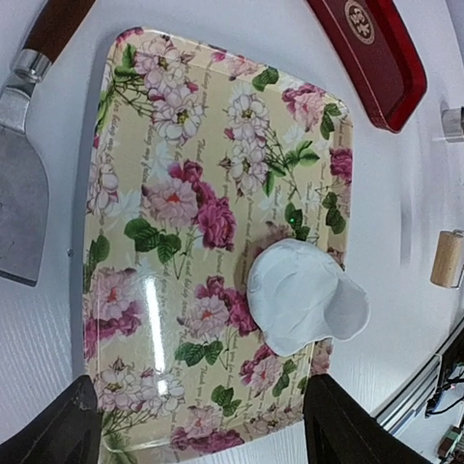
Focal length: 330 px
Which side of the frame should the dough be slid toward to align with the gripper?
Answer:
left
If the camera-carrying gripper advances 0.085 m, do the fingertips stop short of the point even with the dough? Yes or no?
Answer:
yes
